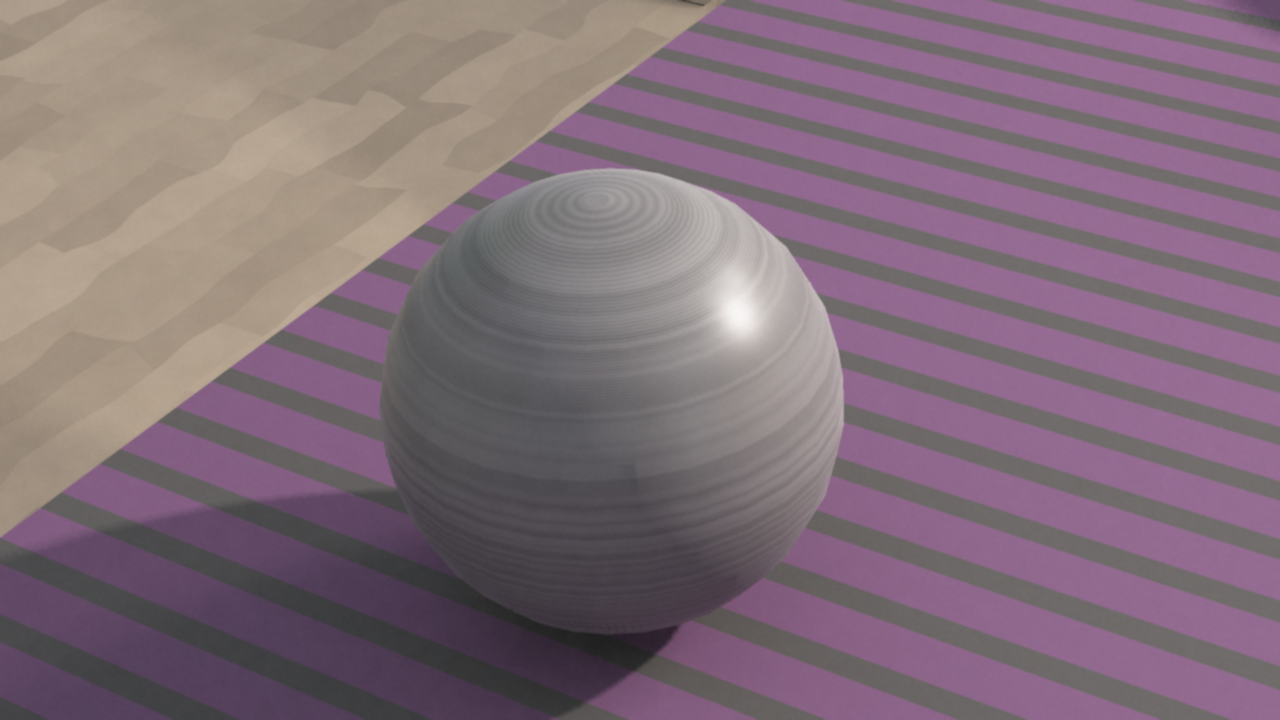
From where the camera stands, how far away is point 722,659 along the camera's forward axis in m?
0.37

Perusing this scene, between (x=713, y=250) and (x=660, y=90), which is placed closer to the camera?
(x=713, y=250)

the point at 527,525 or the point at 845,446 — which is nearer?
the point at 527,525

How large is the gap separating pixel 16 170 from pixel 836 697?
1688 millimetres

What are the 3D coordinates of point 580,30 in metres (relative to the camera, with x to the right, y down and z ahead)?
(-0.050, -0.275, 2.104)

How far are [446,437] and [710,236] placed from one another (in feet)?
0.15

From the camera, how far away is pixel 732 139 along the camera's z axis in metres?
0.50

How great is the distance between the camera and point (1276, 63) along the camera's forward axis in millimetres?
511

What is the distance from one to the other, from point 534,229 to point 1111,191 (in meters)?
0.17

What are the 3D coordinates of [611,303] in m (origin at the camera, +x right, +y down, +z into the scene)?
(-0.004, -0.007, 0.333)

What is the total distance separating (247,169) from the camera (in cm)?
193.5

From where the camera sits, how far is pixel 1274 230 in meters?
0.46

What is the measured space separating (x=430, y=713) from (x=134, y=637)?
5.0cm

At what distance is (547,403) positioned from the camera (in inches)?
13.03

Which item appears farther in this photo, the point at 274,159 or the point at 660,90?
the point at 274,159

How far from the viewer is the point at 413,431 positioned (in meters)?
0.34

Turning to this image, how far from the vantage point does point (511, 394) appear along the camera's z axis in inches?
13.09
